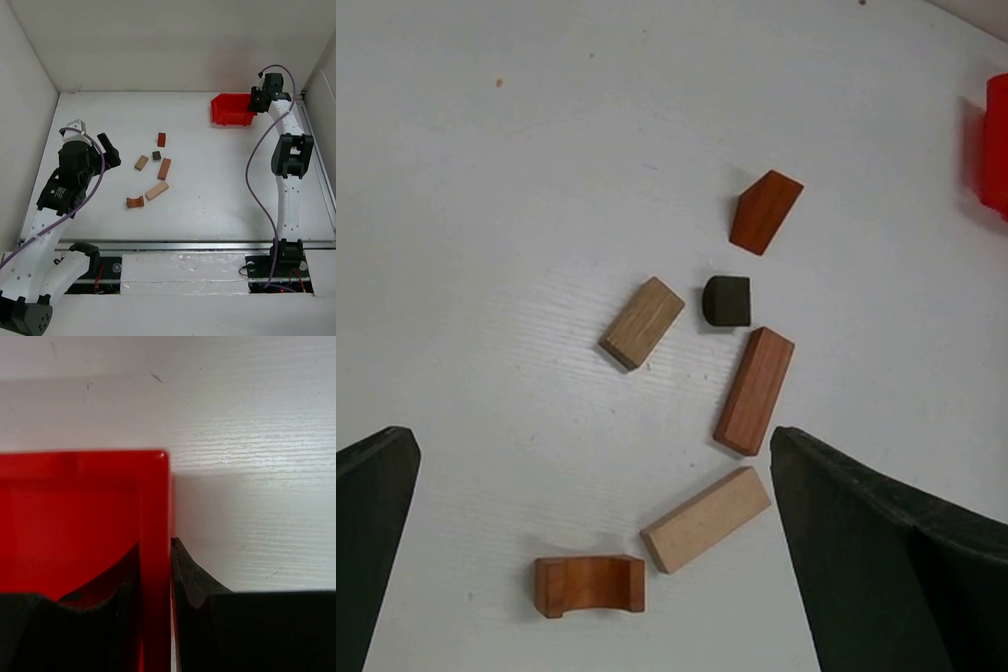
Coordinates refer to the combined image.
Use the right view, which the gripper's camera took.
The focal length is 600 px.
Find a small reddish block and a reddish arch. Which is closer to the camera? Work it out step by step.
Small reddish block: pixel (767, 211), depth ≈ 43.4 cm
Reddish arch: pixel (588, 585), depth ≈ 35.5 cm
Compare the depths: 35.5 < 43.4
Closer to the camera: reddish arch
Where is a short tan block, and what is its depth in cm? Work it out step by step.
Location: (643, 323)
Endpoints: (622, 307), (662, 338)
Span in pixels = √((662 − 622)² + (338 − 307)²) = 51 px
Actual span ≈ 3.4 cm
Distance from the camera = focal length × actual span ÷ span in pixels = 600 × 3.4 ÷ 51 = 40.0 cm
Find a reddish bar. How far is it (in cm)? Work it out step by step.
Location: (755, 390)
Endpoints: (733, 450), (775, 333)
Span in pixels = √((775 − 733)² + (450 − 333)²) = 124 px
Actual span ≈ 9.0 cm
Distance from the camera = focal length × actual span ÷ span in pixels = 600 × 9.0 ÷ 124 = 43.5 cm
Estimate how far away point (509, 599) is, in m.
0.35
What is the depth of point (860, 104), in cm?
51.6
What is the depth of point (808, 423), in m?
0.44
